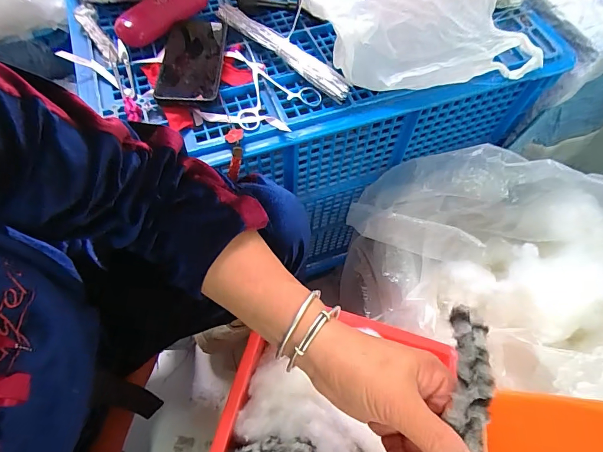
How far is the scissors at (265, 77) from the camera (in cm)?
49.8
